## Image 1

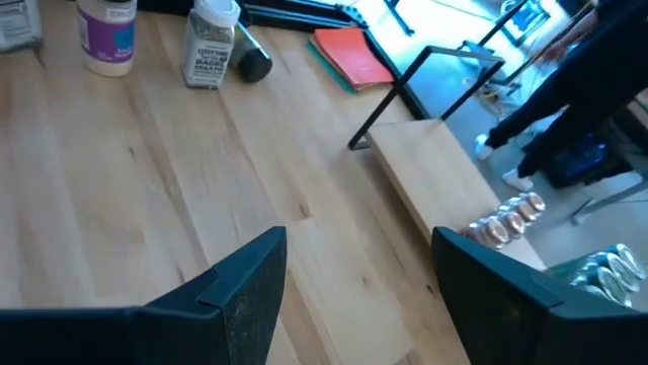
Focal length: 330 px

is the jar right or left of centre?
left
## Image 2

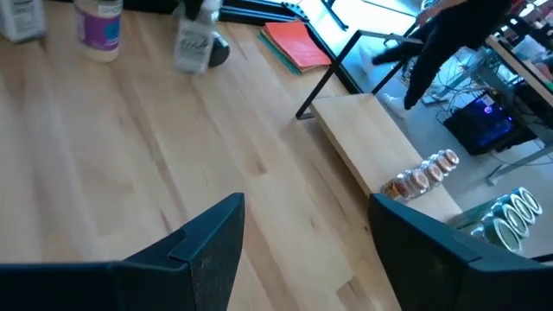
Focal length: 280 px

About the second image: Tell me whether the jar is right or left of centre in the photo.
left
